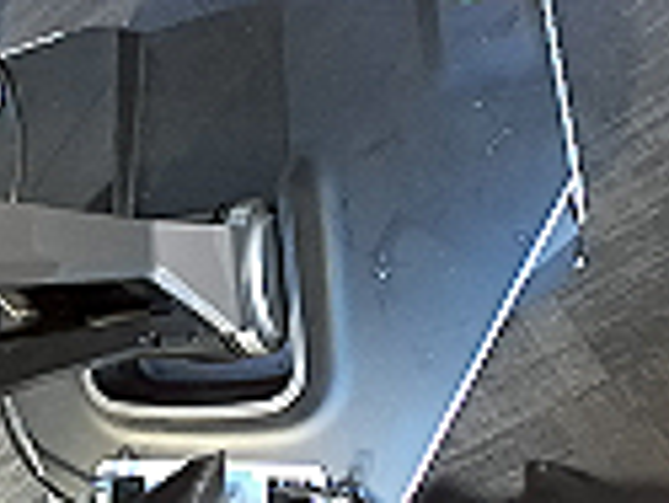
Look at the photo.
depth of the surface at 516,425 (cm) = 67.9
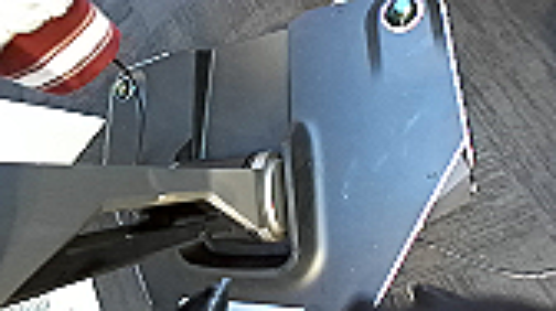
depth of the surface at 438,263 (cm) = 61.4
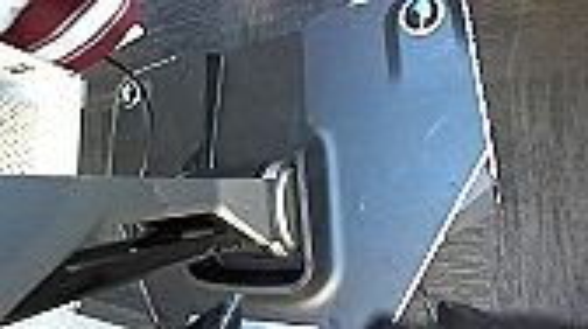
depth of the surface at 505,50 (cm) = 64.3
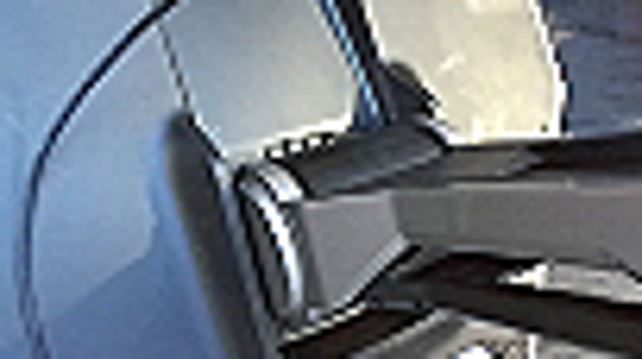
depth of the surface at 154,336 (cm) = 41.4
